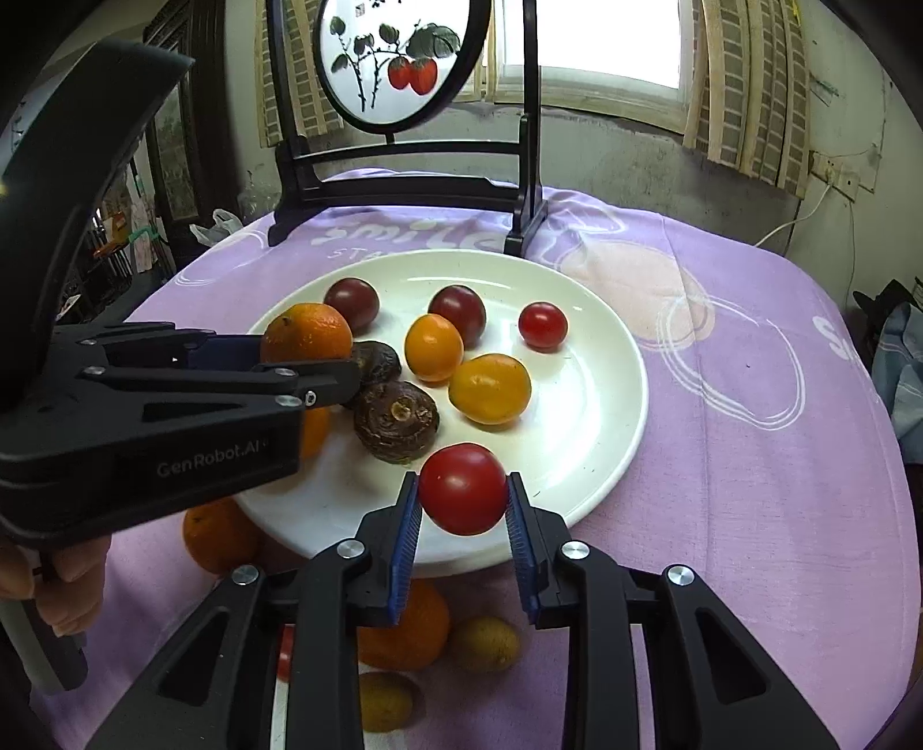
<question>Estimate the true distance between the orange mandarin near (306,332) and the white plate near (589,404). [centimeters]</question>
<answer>That's roughly 15.2 cm.</answer>
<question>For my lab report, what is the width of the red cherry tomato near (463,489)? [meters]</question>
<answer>That'd be about 0.027 m.</answer>
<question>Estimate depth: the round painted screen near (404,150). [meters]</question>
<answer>Depth: 0.341 m.</answer>
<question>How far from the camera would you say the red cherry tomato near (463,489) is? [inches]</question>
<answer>4.0 in, roughly.</answer>
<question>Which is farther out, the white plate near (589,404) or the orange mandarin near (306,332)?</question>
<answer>The white plate, by depth.</answer>
